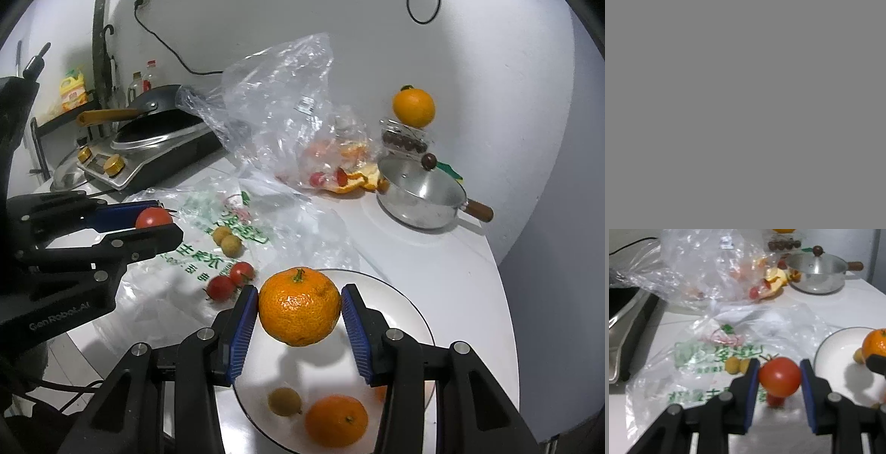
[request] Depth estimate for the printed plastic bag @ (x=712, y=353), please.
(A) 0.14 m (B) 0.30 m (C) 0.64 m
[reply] B
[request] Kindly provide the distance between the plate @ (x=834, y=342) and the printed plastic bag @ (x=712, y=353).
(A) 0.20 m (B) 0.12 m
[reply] A
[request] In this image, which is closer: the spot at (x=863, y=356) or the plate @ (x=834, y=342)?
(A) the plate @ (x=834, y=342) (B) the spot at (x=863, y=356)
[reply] B
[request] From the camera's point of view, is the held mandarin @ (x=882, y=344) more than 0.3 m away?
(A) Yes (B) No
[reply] B
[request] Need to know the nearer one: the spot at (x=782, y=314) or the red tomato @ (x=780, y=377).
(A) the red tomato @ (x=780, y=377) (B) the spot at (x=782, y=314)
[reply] A
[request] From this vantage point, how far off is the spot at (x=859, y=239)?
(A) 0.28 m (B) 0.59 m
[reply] B
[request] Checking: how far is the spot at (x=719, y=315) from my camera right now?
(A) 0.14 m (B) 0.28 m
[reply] B
